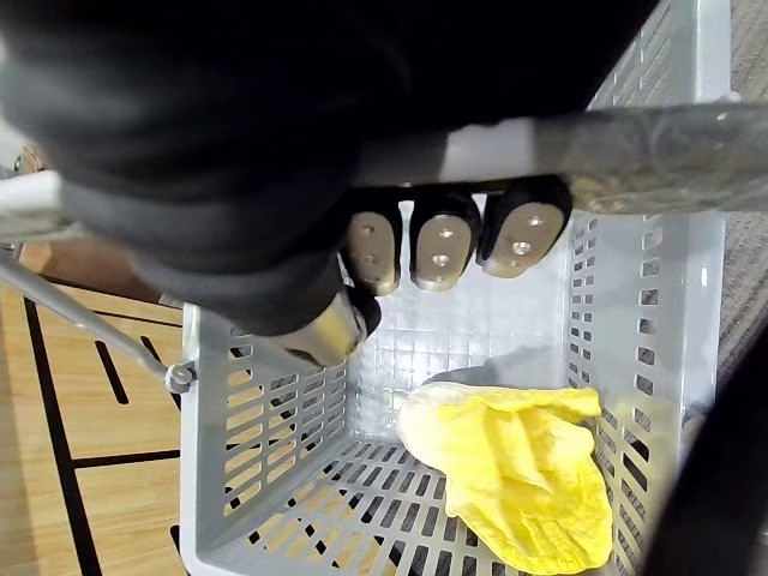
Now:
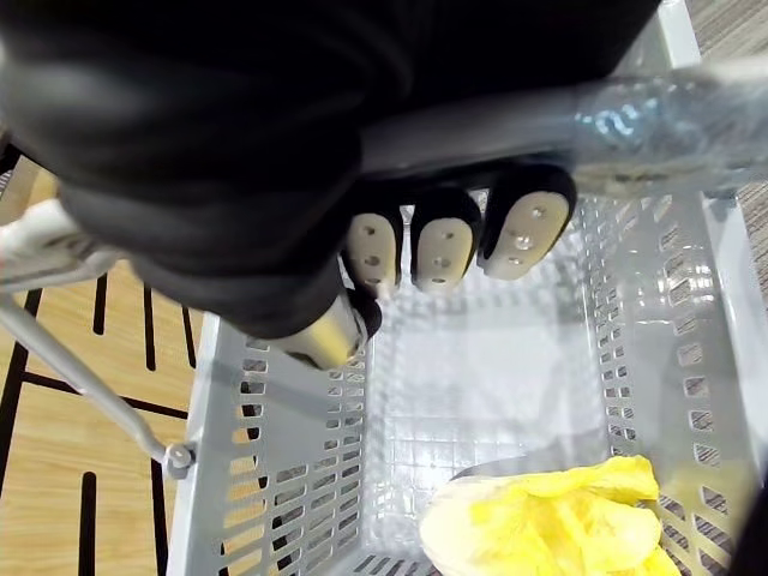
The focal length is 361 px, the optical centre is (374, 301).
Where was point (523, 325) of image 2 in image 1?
hidden
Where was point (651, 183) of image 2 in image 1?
moved
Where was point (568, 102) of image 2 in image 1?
moved
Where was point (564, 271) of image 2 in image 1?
hidden
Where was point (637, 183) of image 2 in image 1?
moved
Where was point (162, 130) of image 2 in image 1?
on the gripper
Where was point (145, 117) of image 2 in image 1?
on the gripper
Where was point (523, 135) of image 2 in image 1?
moved
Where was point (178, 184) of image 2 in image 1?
on the gripper
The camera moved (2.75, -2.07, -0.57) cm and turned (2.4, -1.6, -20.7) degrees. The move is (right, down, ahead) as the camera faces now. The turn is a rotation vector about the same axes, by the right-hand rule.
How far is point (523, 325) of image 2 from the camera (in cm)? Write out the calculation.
Match in image 1: hidden, so can't triangulate
Depth ≈ 33.2 cm
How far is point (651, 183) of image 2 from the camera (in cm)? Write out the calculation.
Match in image 1: it moved, so can't triangulate
Depth ≈ 7.5 cm
